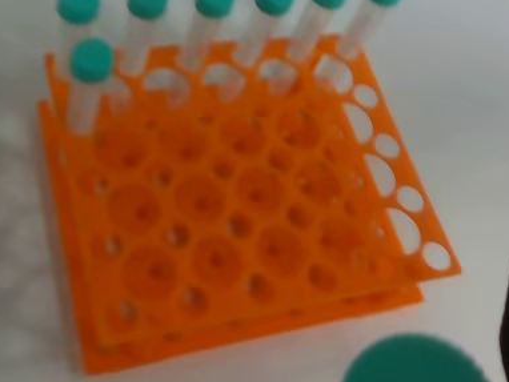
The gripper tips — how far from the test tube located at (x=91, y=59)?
approximately 10.9 inches
